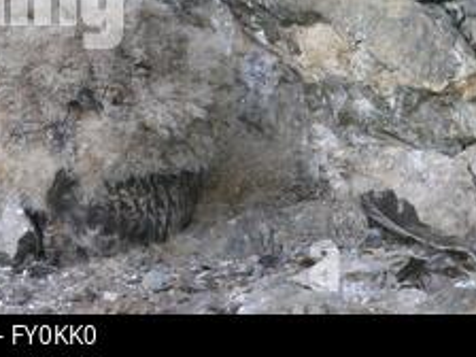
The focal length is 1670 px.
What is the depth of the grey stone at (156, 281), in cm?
457.0
